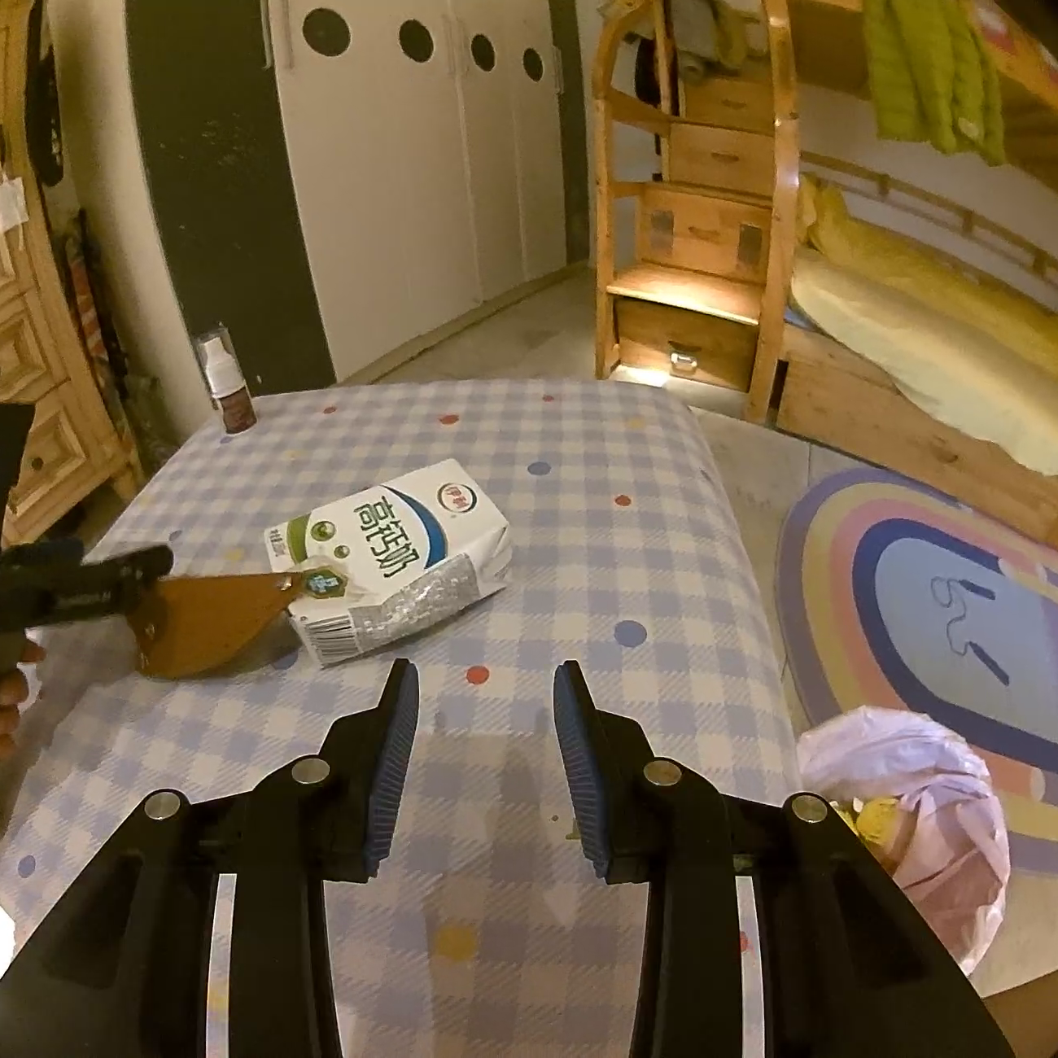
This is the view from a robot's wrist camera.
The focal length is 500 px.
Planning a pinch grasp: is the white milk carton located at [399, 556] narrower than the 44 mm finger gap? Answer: No
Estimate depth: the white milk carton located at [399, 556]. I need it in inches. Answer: The depth is 8.8 in.
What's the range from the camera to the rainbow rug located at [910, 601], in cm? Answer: The camera is 68.5 cm from the rainbow rug located at [910, 601].
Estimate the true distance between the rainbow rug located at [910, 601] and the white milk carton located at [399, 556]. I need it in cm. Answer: Close to 95.4 cm.
